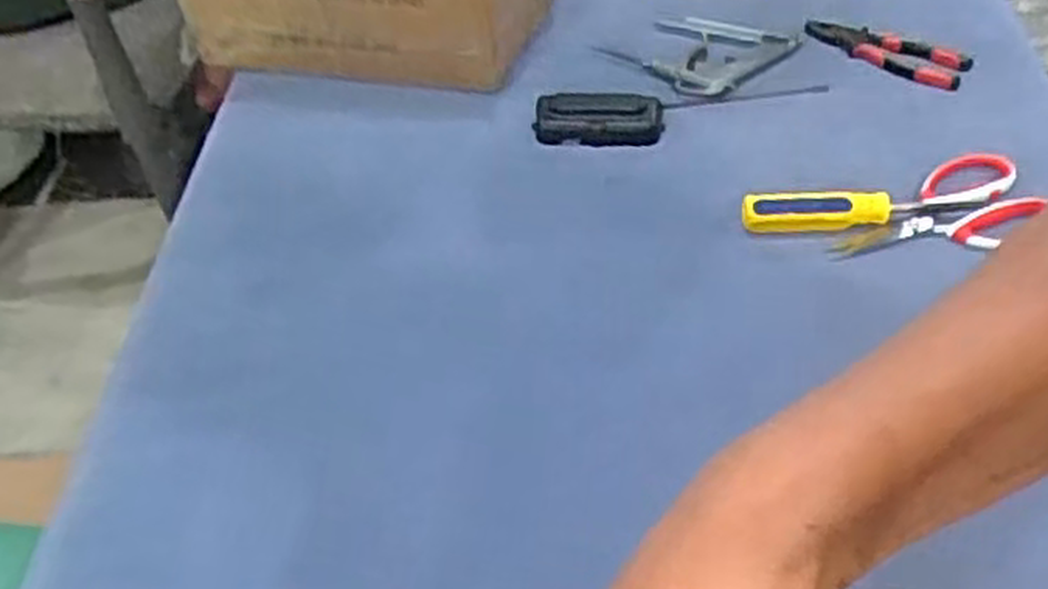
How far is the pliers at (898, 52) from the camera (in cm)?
94.5
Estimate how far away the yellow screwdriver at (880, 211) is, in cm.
78.4
